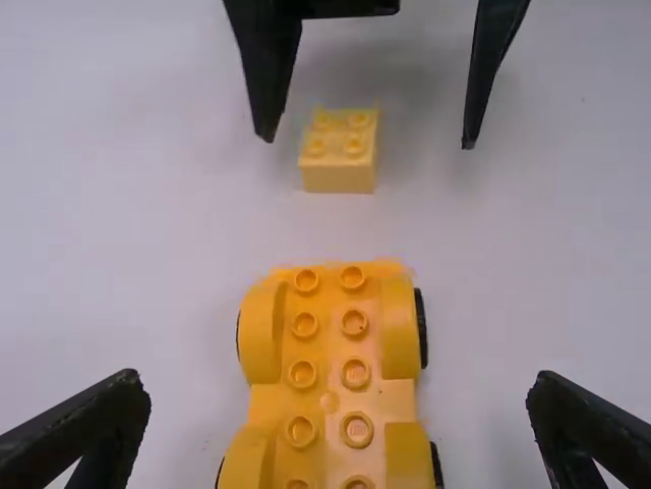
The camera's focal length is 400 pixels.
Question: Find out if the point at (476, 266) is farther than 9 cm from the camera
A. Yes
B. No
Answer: A

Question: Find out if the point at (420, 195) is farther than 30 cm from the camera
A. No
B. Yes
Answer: A

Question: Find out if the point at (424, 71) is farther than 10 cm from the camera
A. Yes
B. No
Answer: A

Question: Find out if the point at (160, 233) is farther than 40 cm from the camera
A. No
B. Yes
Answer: A

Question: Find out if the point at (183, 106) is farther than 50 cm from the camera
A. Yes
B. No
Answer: B

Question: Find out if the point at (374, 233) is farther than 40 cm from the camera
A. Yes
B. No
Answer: B

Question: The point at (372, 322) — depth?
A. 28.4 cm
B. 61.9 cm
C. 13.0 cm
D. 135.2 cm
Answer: C

